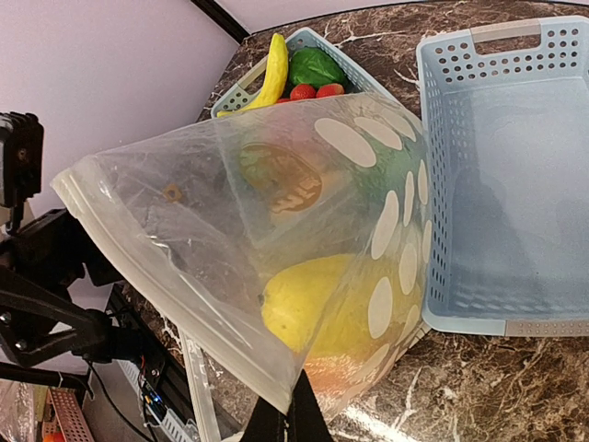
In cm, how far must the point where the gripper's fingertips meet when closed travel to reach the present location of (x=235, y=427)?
34.8

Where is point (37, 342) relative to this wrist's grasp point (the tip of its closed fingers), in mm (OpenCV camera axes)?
(-150, 21, 46)

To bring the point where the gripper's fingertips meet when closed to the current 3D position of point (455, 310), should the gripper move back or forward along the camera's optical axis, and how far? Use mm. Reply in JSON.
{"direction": "forward", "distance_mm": 163}

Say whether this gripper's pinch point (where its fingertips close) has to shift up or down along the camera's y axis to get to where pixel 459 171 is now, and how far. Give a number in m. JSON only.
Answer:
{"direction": "up", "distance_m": 0.105}

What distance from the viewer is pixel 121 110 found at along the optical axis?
59.5 centimetres

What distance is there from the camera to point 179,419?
1.354 feet

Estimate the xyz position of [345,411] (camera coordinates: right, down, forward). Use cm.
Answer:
(6.3, 19.8, 28.6)

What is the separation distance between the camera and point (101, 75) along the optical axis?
542 mm

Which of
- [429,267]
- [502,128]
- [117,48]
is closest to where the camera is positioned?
[429,267]

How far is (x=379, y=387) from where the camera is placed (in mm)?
277

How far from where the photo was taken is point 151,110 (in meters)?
0.647

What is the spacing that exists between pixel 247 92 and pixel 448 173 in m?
0.333

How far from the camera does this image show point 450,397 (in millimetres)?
234

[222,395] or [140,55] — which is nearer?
[222,395]

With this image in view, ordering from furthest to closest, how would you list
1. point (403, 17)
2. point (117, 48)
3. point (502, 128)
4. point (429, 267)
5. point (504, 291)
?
1. point (117, 48)
2. point (403, 17)
3. point (502, 128)
4. point (504, 291)
5. point (429, 267)

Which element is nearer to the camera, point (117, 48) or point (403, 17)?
point (403, 17)

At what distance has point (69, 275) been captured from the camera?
0.640ft

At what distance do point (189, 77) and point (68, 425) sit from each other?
0.915 metres

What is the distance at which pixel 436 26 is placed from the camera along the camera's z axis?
0.378 metres

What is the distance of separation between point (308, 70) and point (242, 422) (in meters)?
0.485

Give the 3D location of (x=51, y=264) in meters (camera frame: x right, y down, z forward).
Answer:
(-0.163, 0.030, 0.176)

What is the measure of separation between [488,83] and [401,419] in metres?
0.382

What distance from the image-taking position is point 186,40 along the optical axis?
2.172 ft

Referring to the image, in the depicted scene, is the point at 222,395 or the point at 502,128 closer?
the point at 502,128

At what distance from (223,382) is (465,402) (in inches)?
12.09

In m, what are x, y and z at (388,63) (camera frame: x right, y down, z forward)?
(0.152, -0.234, 0.410)

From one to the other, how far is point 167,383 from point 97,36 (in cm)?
69.6
